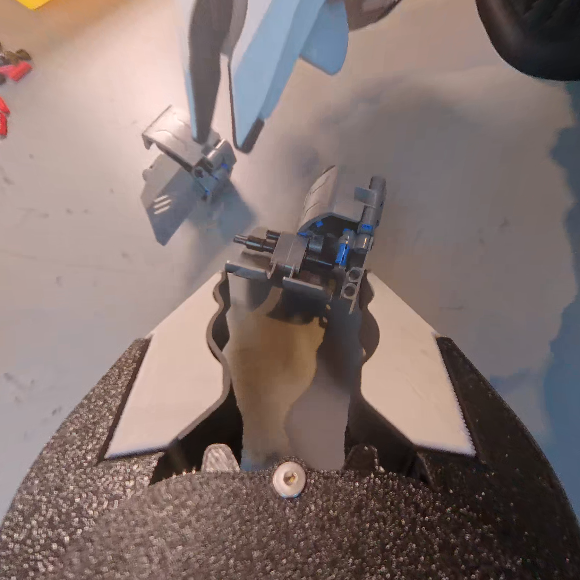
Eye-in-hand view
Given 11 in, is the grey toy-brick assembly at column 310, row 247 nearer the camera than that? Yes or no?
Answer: yes
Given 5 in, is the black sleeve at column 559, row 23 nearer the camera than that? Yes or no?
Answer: no
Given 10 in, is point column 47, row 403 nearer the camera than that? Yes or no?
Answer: yes
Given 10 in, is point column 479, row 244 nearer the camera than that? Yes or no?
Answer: yes
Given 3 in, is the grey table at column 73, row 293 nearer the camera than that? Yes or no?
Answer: no
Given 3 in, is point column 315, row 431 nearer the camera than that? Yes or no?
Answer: no
